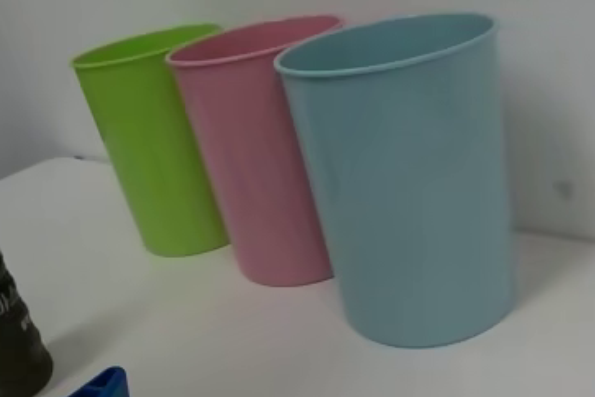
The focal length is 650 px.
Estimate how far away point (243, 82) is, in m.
0.513
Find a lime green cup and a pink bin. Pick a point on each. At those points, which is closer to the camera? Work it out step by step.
Lime green cup: at (149, 140), depth ≈ 65.5 cm
Pink bin: at (259, 145), depth ≈ 54.0 cm
Depths: 54.0 < 65.5
Closer: pink bin
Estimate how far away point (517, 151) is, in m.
0.595
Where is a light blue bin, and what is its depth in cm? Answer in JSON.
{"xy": [405, 173], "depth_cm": 42.7}
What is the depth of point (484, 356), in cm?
47.3
